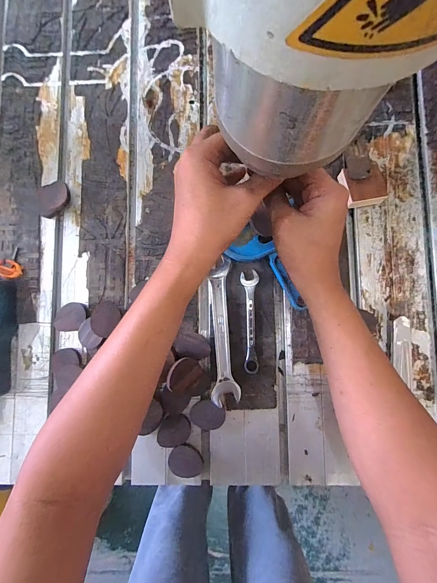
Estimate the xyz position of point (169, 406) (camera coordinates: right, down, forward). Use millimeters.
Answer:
(-60, 142, 353)

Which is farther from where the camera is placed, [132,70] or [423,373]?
[132,70]

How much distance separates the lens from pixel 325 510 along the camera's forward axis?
105.3cm

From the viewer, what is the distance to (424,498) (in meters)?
0.233

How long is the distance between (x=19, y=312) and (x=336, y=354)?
0.399 m

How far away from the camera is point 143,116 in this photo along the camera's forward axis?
406 mm

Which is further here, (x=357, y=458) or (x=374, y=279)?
(x=374, y=279)

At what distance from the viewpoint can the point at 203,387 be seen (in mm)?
374

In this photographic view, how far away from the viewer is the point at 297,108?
15.7 centimetres

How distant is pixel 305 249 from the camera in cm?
25.5

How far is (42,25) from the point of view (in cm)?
42.4

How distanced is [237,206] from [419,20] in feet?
0.481

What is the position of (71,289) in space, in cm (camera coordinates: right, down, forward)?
(-19.9, -0.2, 38.8)

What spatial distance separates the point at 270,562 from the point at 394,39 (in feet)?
2.452

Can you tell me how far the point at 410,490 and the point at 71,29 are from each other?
69.6cm

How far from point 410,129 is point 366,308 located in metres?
0.257

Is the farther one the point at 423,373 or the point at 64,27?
the point at 64,27

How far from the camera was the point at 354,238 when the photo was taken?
1.287 feet

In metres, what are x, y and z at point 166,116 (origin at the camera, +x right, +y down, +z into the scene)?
(-0.073, -0.248, 0.406)

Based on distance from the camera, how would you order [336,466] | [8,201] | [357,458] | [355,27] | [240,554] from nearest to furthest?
[355,27]
[357,458]
[336,466]
[8,201]
[240,554]

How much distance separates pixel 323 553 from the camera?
1.036 m

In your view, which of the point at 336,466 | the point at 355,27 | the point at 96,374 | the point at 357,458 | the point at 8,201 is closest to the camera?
the point at 355,27

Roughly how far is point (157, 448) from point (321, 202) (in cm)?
34.7
